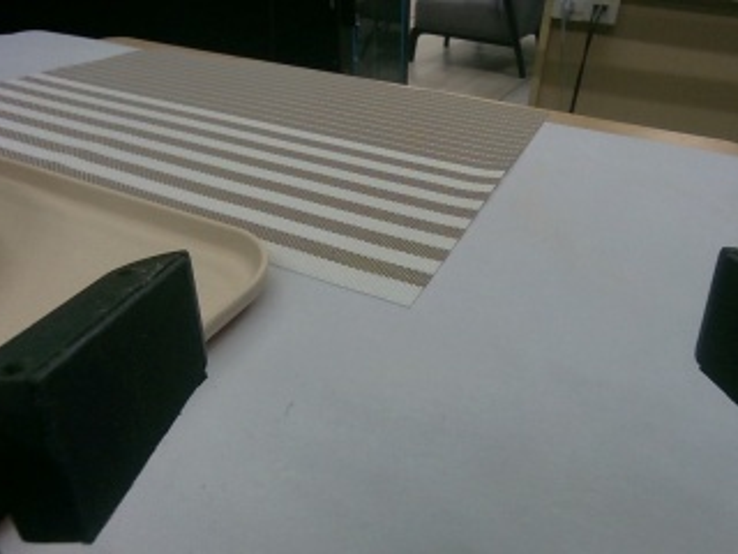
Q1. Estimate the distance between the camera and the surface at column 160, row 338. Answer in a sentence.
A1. The photo places the surface at column 160, row 338 at a depth of 0.076 m.

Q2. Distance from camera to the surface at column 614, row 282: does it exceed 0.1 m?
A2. Yes.

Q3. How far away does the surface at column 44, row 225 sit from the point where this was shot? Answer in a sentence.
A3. The depth at the surface at column 44, row 225 is 0.265 m.

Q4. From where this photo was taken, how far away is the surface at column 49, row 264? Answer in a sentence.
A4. The depth at the surface at column 49, row 264 is 0.238 m.

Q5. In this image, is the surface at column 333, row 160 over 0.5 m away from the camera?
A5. No.

